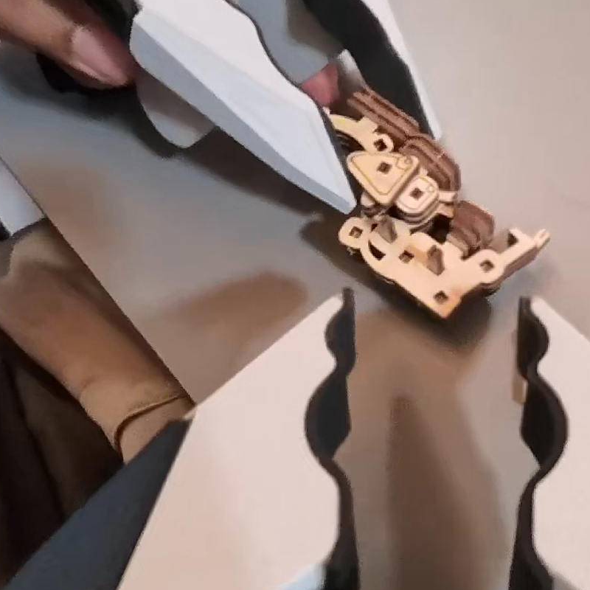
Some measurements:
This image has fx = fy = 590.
the surface at column 254, row 92 vs the surface at column 0, row 361, which is further away
Return JSON. Answer: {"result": "surface at column 0, row 361"}
Which one is more in the foreground, the surface at column 172, row 35 or the surface at column 222, row 168? Return JSON. Answer: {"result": "surface at column 172, row 35"}
please estimate depth for the surface at column 493, row 293
Measure in mm. Return JSON. Answer: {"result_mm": 164}
